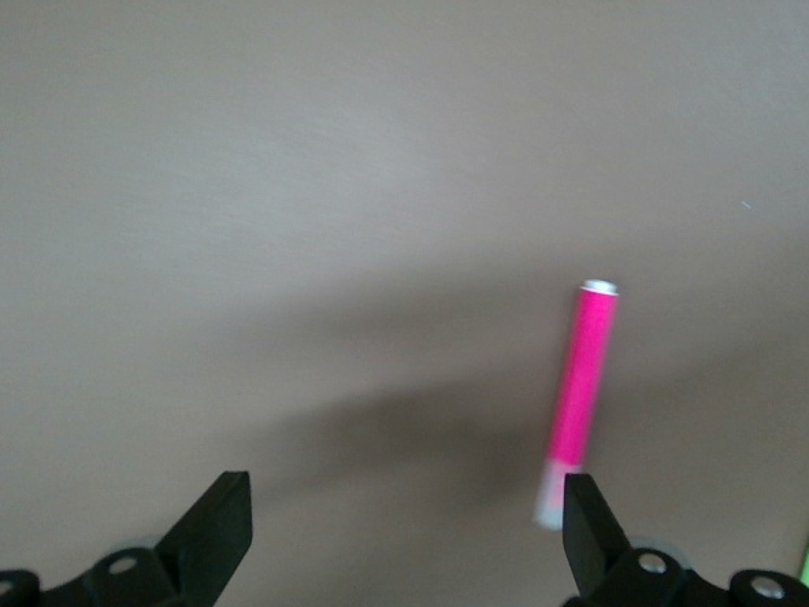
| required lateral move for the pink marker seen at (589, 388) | right |
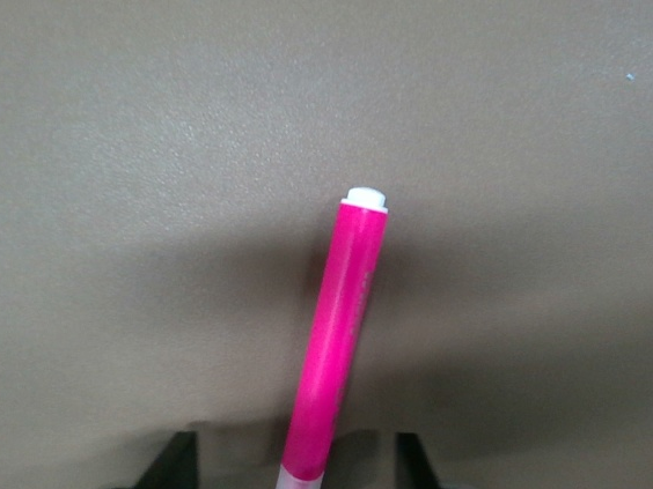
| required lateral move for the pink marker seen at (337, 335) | right |
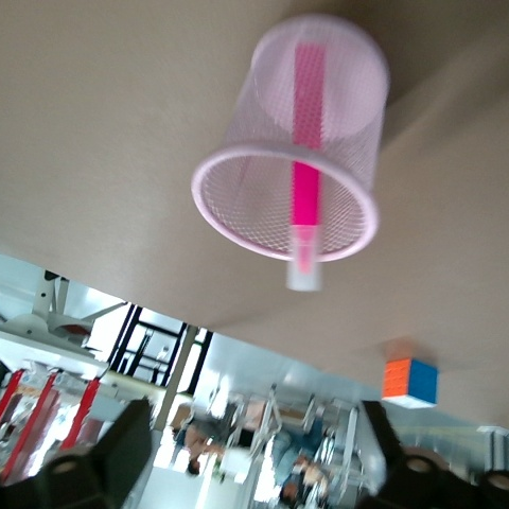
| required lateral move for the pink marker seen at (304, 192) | right |
